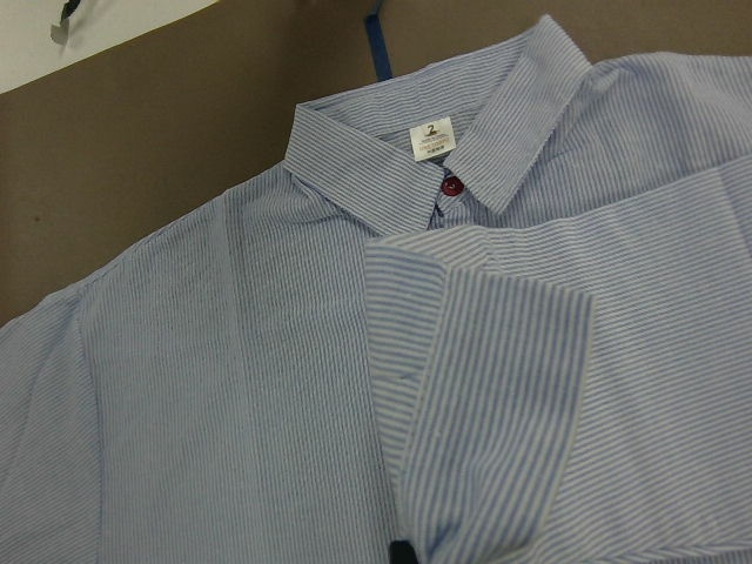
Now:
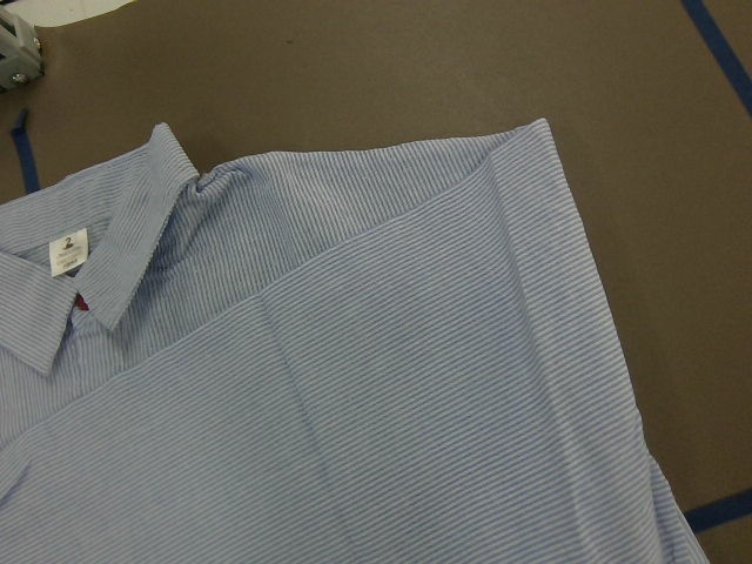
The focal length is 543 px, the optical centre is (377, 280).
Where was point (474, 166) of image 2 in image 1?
out of view
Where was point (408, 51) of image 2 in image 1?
out of view
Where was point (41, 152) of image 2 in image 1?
[397, 39]
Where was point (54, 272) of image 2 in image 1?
[417, 157]
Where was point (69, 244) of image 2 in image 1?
[433, 132]
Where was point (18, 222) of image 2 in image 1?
[376, 107]
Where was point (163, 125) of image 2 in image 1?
[548, 16]
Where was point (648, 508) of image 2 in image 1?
out of view
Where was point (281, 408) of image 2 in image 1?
[675, 307]
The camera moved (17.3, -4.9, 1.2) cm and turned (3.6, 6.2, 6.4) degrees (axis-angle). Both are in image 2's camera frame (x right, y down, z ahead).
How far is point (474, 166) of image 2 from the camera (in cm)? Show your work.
In image 1: out of view, so can't triangulate
Estimated depth ≈ 29.7 cm
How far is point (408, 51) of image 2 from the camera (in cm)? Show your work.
In image 1: out of view, so can't triangulate
Estimated depth ≈ 31.8 cm
